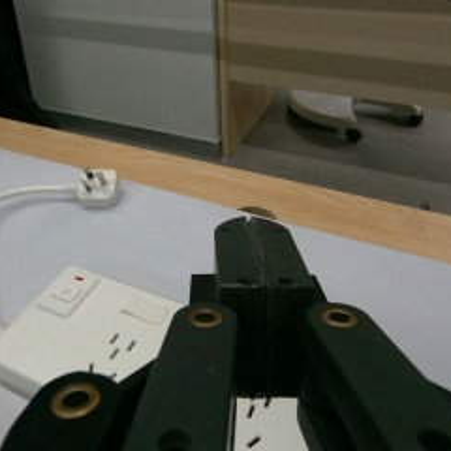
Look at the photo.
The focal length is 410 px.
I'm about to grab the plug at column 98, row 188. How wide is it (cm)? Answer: 4.1 cm
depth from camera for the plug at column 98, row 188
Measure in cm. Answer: 38.9 cm
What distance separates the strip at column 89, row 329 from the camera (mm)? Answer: 258 mm
